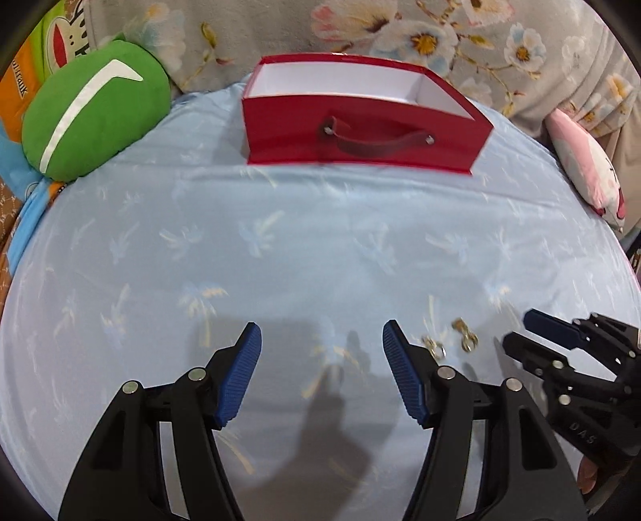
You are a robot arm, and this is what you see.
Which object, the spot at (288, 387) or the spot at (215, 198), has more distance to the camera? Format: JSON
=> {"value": "spot at (215, 198)"}
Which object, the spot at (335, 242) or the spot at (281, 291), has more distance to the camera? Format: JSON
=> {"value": "spot at (335, 242)"}
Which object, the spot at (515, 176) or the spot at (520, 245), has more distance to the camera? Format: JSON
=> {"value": "spot at (515, 176)"}
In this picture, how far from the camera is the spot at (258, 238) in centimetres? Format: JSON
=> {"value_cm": 21.1}
